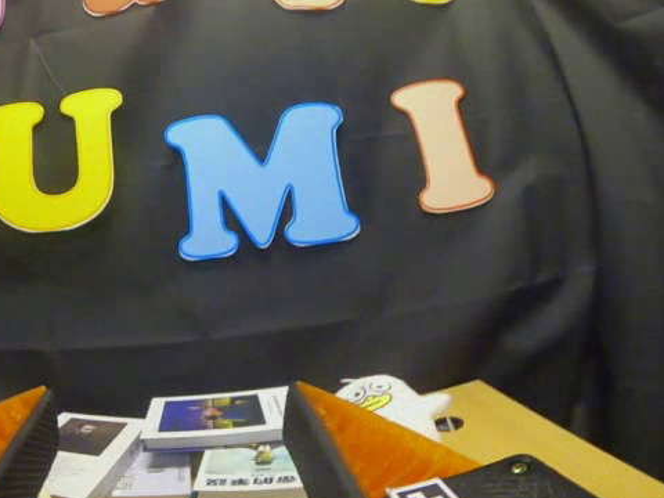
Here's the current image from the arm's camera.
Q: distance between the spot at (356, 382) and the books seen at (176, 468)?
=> 28.9 cm
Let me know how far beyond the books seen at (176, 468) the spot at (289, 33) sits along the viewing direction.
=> 33.6 cm
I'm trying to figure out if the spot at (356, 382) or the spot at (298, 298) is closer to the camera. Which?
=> the spot at (356, 382)
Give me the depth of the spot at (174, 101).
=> 84.1 cm
